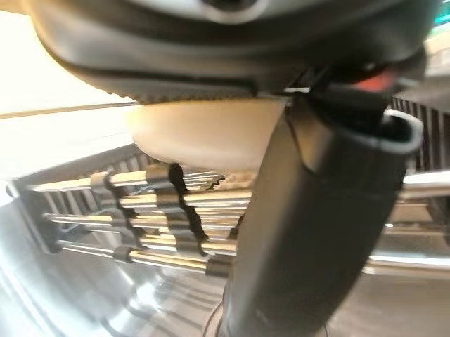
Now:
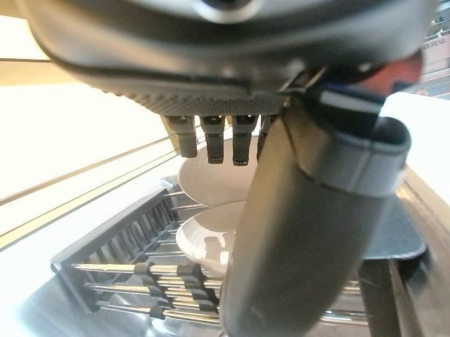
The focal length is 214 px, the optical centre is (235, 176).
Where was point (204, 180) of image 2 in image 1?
hidden
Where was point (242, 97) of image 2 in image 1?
on the gripper
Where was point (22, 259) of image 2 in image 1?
out of view
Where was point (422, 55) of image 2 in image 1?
on the gripper
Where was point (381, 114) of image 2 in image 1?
on the gripper
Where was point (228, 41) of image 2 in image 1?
on the gripper
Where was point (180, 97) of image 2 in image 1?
on the gripper
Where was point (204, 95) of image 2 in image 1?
on the gripper
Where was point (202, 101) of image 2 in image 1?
on the gripper
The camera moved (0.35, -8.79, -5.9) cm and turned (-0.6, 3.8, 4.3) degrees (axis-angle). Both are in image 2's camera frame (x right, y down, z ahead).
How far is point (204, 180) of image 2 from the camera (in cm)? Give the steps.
Match in image 1: hidden, so can't triangulate
Depth by eye ≈ 28.1 cm
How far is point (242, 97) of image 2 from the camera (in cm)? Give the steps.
Match in image 1: it moves with the camera, so can't triangulate
Depth by eye ≈ 6.0 cm
